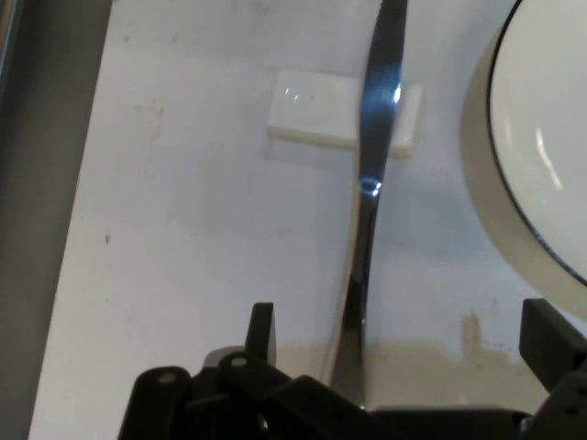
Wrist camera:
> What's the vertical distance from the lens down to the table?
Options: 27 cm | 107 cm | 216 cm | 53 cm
27 cm
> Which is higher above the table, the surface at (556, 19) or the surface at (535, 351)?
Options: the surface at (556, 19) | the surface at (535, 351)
the surface at (535, 351)
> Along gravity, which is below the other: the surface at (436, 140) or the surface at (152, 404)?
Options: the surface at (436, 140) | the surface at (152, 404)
the surface at (436, 140)
